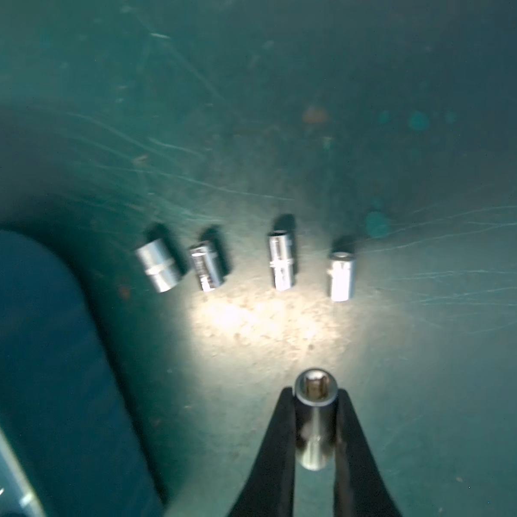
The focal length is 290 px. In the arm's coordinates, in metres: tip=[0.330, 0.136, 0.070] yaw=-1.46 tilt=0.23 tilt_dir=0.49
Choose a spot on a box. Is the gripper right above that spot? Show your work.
Box: at (0, 349)
Spot straight below the gripper: (301, 416)
Offset right in the image: about -0.113 m
Offset up in the image: about 0.013 m
Image right, in the arm's axes = (cos(yaw), sin(yaw)) = (cos(-1.46), sin(-1.46)) = (0.111, -0.994)
Image up, in the arm's axes = (-sin(yaw), cos(yaw)) = (0.994, 0.111)
Move = offset right * image right + offset up * image up = -0.113 * (0.111, -0.994) + 0.013 * (0.994, 0.111) = (0.000, 0.114) m
New position = tip + move = (0.330, 0.136) + (0.000, 0.114) = (0.330, 0.250) m
Length of the move = sqrt(0.000^2 + 0.114^2) = 0.114 m
Lined up (within 0.02 m)? 0.114 >= 0.02, so no
